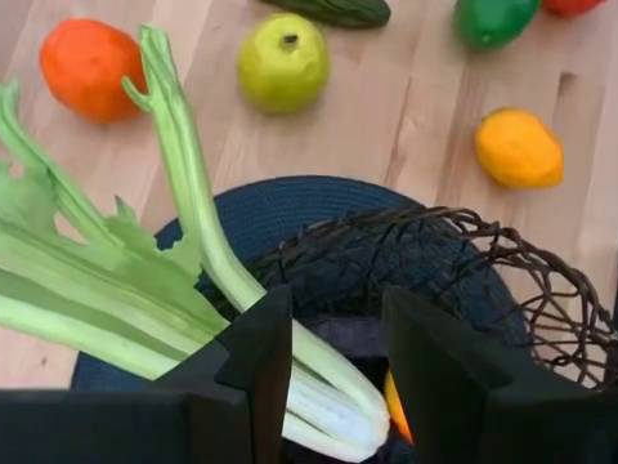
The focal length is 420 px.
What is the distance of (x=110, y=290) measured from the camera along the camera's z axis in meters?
0.159

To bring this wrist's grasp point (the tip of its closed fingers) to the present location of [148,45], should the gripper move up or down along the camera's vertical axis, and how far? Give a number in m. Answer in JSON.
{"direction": "up", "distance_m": 0.100}

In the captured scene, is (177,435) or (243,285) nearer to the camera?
(177,435)

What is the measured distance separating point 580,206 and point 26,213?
16.74 inches

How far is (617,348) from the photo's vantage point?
0.844 feet

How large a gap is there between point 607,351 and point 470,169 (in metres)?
0.179

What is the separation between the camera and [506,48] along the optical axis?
1.301 ft

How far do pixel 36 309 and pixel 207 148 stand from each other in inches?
8.27

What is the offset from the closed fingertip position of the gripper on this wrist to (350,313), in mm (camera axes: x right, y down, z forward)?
(26, 46, 226)

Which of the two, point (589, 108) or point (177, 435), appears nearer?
point (177, 435)

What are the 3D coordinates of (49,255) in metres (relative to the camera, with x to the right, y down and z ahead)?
(-0.093, 0.009, 0.146)

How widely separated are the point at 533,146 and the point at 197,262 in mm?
279

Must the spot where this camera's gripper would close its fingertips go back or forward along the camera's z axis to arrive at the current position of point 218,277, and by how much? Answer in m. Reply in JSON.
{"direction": "forward", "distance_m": 0.094}

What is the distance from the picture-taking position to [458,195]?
0.372 meters

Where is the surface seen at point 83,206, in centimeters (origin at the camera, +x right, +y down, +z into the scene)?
(-10.3, -1.1, 18.7)

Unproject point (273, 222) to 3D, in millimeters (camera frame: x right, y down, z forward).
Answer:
(-30, -8, 346)

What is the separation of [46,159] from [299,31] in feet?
0.648

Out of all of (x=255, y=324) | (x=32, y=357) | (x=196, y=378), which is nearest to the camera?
(x=196, y=378)

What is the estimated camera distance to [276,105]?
32.8 centimetres

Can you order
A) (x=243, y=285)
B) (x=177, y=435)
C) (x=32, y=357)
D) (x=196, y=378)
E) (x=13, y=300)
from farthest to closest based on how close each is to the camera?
(x=32, y=357) > (x=243, y=285) > (x=13, y=300) > (x=196, y=378) > (x=177, y=435)

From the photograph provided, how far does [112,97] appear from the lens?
0.295m

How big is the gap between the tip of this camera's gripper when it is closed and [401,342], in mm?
21

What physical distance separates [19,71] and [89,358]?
0.242 meters

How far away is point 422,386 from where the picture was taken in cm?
8.2

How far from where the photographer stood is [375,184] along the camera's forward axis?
36.1 centimetres

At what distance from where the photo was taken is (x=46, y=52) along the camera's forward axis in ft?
0.928
